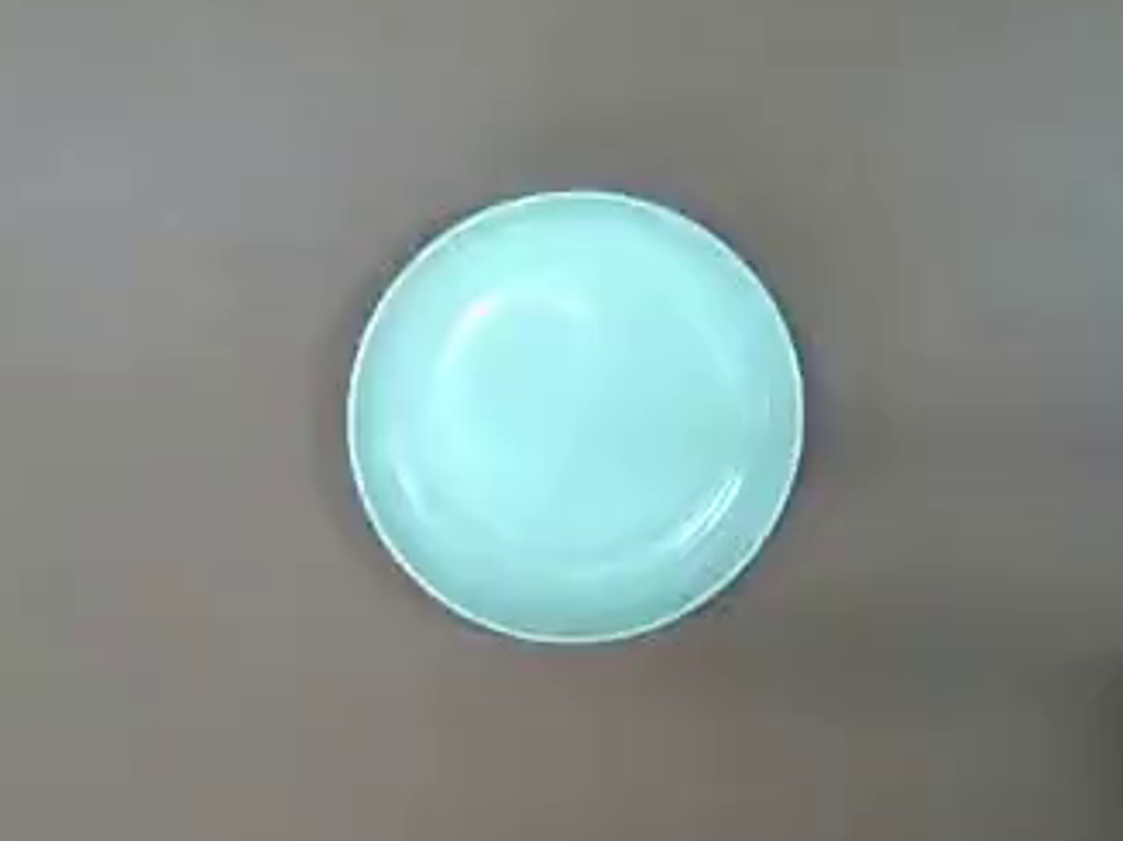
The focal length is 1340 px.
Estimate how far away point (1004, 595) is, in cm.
61.3
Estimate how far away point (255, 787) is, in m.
0.656
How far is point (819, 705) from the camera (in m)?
0.628
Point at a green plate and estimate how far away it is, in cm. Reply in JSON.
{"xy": [578, 372], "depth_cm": 60.3}
